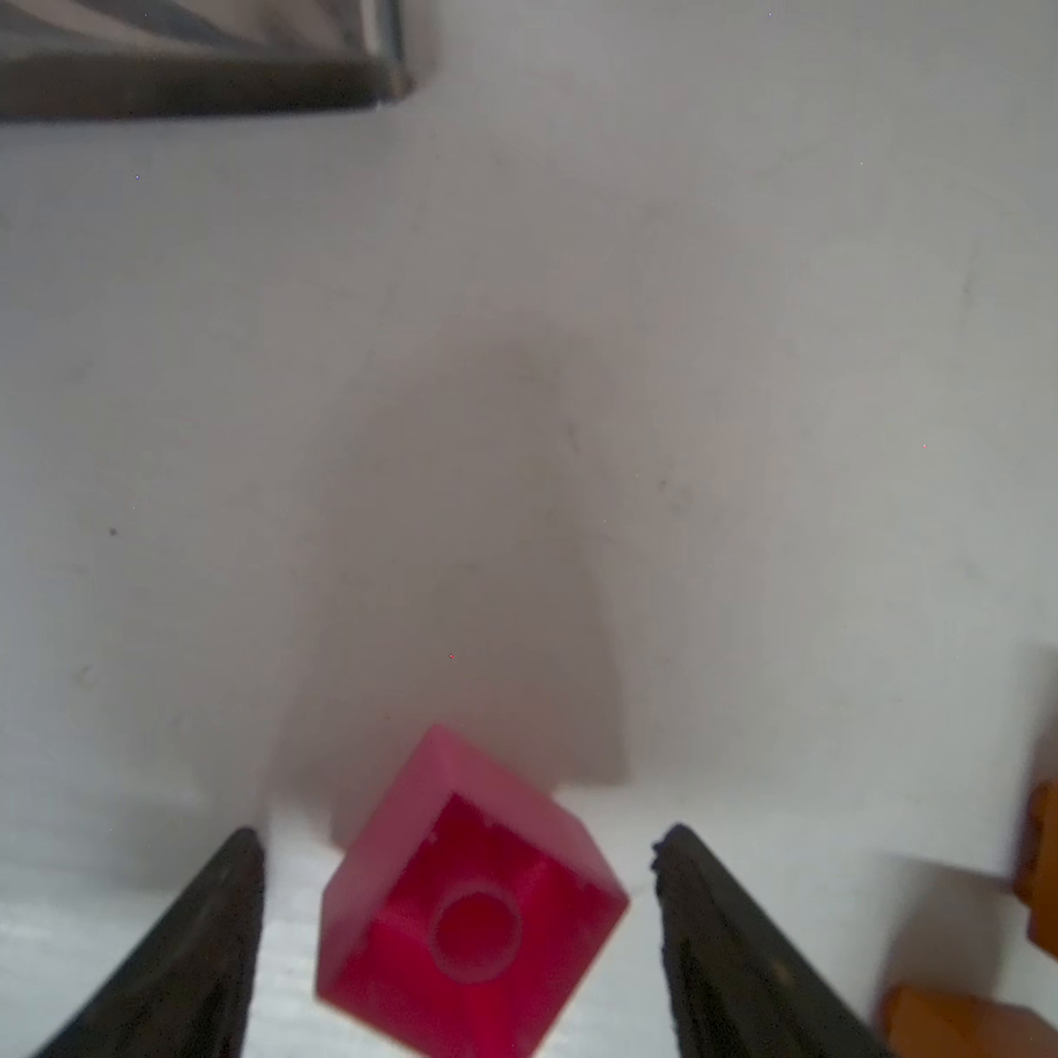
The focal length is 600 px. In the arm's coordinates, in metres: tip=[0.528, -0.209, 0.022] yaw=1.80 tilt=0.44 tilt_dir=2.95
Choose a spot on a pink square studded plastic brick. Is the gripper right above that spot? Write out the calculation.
Pink square studded plastic brick: at (475, 894)
Going straight down, the gripper lands at: (453, 860)
Offset right in the image ≈ 0.001 m
Offset up in the image ≈ 0.003 m
Image right, in the arm's axes = (cos(yaw), sin(yaw)) = (cos(1.80), sin(1.80)) = (-0.227, 0.974)
Image up, in the arm's axes = (-sin(yaw), cos(yaw)) = (-0.974, -0.227)
Move = offset right * image right + offset up * image up = 0.001 * (-0.227, 0.974) + 0.003 * (-0.974, -0.227) = (-0.003, 0.000) m
Target = tip + move = (0.528, -0.209) + (-0.003, 0.000) = (0.525, -0.209) m
Length of the move = sqrt((-0.003)^2 + 0.000^2) = 0.003 m
Lined up (within 0.02 m)? 0.003 < 0.02, so yes
